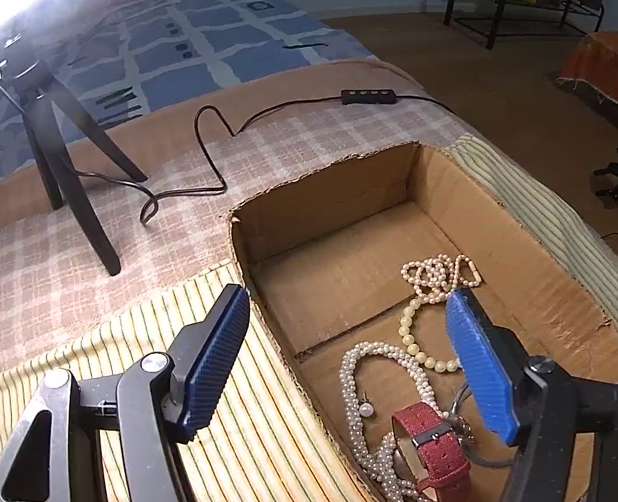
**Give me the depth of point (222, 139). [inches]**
14.4 inches

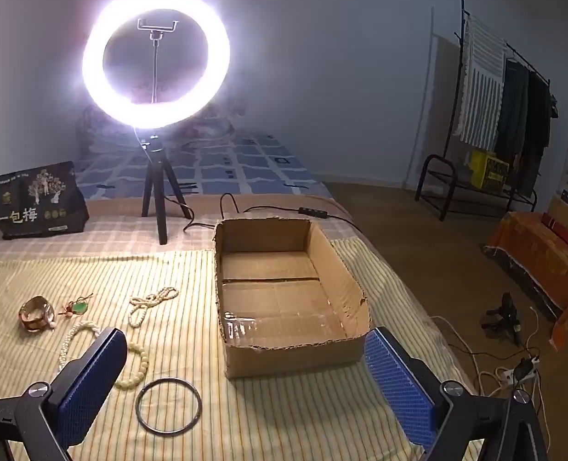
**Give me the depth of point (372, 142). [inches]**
75.1 inches

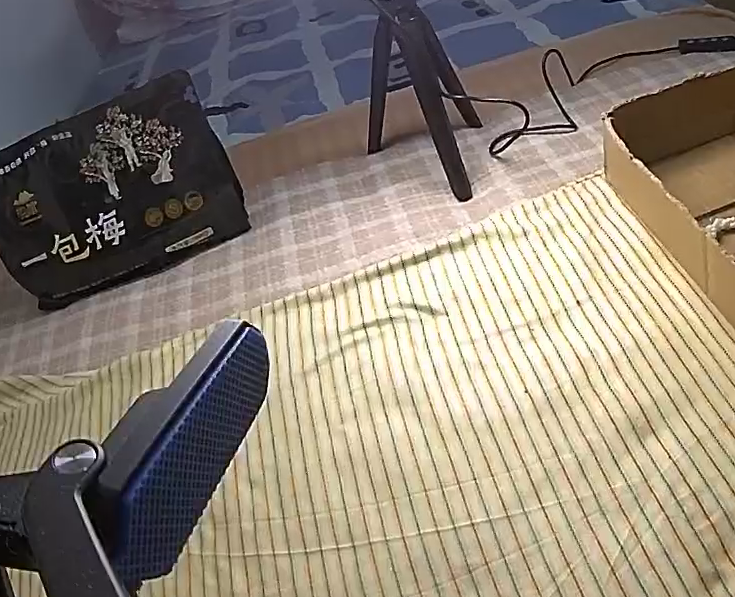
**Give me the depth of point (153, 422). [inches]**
3.8 inches

